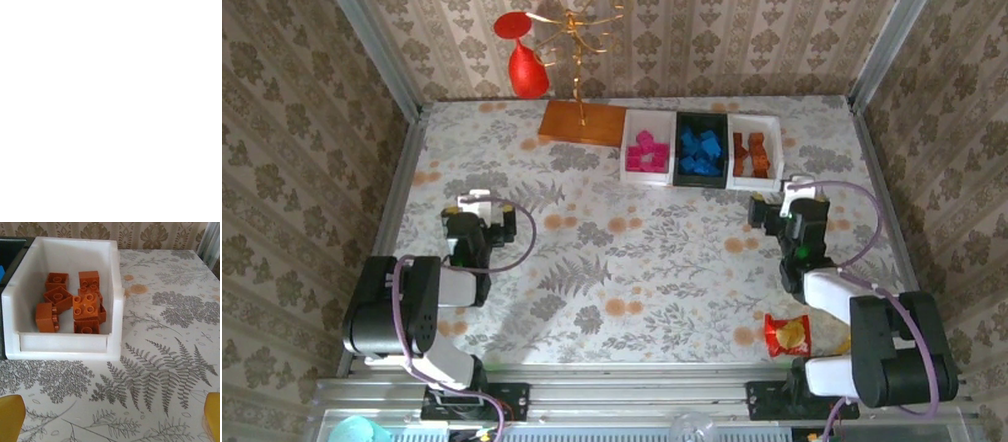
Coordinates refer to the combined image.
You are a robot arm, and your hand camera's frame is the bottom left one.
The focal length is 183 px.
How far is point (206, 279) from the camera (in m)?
0.37
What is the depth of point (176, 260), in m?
0.41
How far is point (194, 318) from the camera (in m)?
0.29
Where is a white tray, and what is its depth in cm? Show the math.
Pixel: (62, 344)
Edge pixels: (1, 297), (124, 299)
Size in pixels = √((124 - 1)² + (299 - 297)²) = 123 px
Physical size ≈ 12.2 cm
Depth = focal length × physical size / size in pixels = 183 × 12.2 / 123 = 18.2 cm
